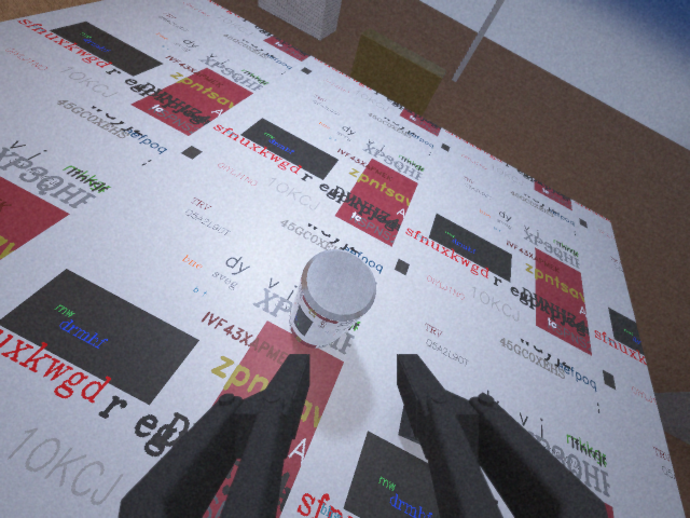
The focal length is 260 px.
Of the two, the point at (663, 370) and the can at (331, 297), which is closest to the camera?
the can at (331, 297)
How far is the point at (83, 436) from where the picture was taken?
21.8 centimeters
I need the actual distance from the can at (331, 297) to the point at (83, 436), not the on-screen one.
24.1 centimeters
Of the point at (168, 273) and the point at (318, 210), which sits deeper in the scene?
the point at (318, 210)
